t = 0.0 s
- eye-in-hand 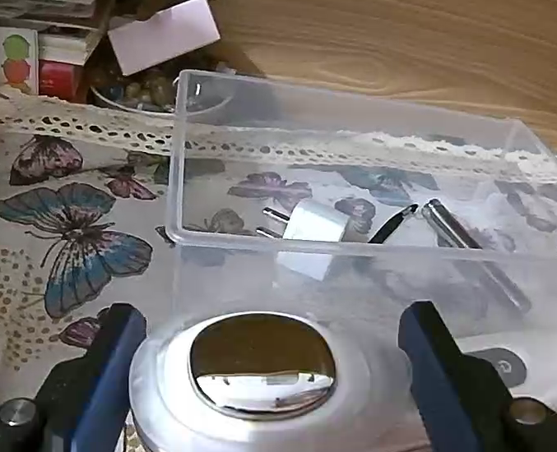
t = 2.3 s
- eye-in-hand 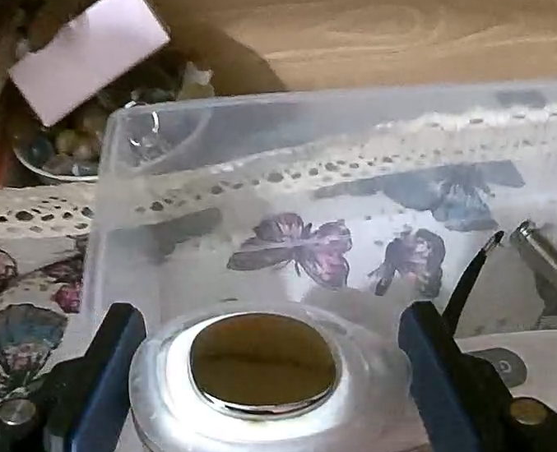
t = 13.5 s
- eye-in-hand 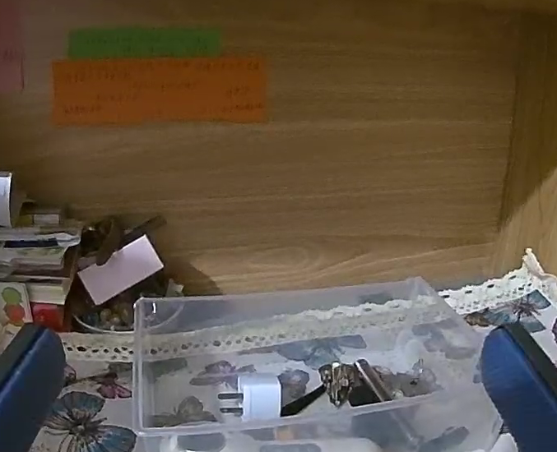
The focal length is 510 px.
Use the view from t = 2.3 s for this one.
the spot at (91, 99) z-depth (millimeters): 221
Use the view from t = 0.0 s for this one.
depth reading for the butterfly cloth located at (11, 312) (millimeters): 220
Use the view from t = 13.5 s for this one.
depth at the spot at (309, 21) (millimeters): 467
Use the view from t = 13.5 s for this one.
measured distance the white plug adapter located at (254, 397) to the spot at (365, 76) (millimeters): 336
